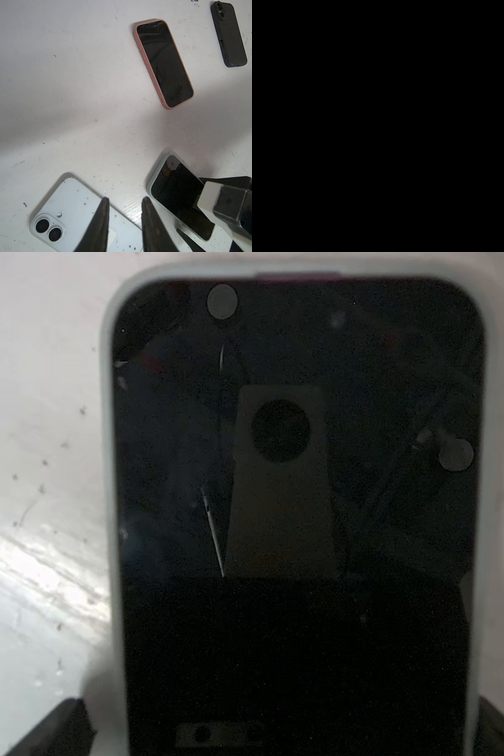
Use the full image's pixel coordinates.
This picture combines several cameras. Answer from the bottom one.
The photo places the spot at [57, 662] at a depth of ten centimetres.
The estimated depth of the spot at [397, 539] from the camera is eight centimetres.
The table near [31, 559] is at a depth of ten centimetres.
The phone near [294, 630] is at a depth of nine centimetres.
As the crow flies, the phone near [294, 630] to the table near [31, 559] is six centimetres.
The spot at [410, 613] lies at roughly eight centimetres from the camera.
